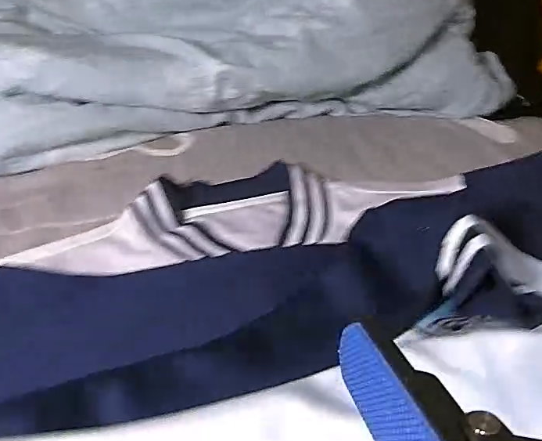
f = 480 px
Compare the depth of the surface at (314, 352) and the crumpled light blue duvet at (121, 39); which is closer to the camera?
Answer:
The surface at (314, 352).
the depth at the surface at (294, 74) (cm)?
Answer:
Roughly 56.1 cm.
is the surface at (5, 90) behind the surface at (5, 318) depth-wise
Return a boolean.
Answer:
True
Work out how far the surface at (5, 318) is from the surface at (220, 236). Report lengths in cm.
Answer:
Roughly 18.0 cm.
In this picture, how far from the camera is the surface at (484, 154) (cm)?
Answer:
Roughly 54.2 cm.
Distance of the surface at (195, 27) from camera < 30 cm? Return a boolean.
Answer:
False
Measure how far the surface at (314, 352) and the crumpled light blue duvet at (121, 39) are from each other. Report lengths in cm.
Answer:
Roughly 44.9 cm.
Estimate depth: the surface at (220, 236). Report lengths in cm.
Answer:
Roughly 38.6 cm.
